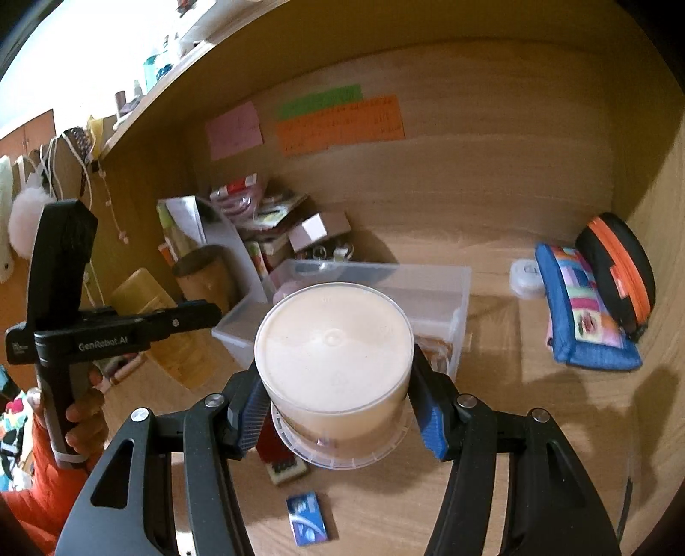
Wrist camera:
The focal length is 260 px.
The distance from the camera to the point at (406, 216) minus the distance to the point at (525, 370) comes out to 0.164 m.
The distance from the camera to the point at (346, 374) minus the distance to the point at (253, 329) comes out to -0.256 m.
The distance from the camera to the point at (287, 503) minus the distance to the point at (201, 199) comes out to -0.144 m.
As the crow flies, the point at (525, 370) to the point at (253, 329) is 0.333 m.
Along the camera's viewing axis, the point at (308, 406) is 0.068 m out.
